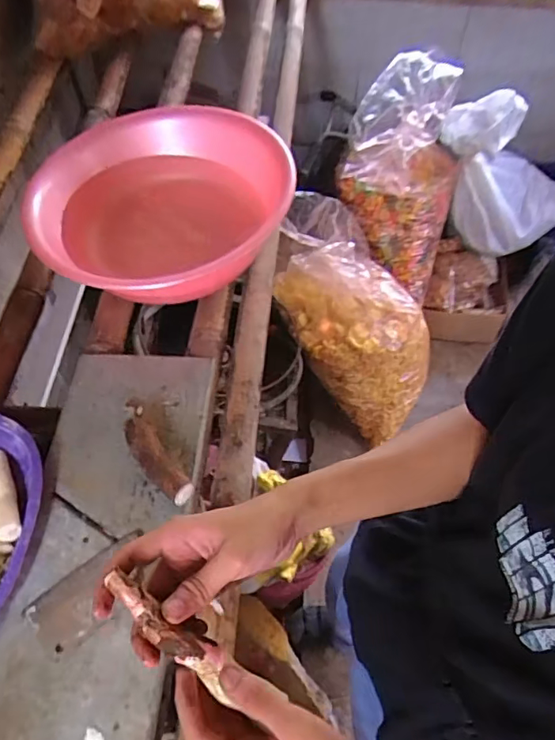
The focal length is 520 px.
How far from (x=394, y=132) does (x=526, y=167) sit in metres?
0.59

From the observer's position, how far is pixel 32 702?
0.52 metres

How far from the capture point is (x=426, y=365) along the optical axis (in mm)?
1612

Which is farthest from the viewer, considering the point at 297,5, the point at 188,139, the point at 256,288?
the point at 297,5

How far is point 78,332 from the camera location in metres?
1.64

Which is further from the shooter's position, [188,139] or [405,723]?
[188,139]

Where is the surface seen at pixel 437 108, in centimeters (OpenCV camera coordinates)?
(42.2, -67.7, 144.3)

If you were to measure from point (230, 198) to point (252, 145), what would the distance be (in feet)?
0.35

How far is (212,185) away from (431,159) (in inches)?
35.21

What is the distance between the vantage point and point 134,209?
0.96 meters

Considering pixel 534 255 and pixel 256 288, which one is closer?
pixel 256 288

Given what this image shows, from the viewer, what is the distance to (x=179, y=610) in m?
0.34

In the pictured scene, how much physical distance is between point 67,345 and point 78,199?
79.8cm

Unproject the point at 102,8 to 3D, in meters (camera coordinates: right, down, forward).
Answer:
(-0.384, -0.786, 1.243)

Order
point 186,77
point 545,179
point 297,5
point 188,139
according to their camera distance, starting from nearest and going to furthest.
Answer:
point 188,139
point 186,77
point 297,5
point 545,179

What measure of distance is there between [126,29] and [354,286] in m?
0.78

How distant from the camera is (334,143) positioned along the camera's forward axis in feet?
5.47

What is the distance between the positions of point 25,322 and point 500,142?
1403mm

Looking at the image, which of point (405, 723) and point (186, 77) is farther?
point (186, 77)

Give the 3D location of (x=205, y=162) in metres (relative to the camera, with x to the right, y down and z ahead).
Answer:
(-0.129, -0.370, 0.989)

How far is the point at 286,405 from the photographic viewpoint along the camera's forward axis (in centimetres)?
143.1

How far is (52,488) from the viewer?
2.182ft

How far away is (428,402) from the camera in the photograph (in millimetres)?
1921
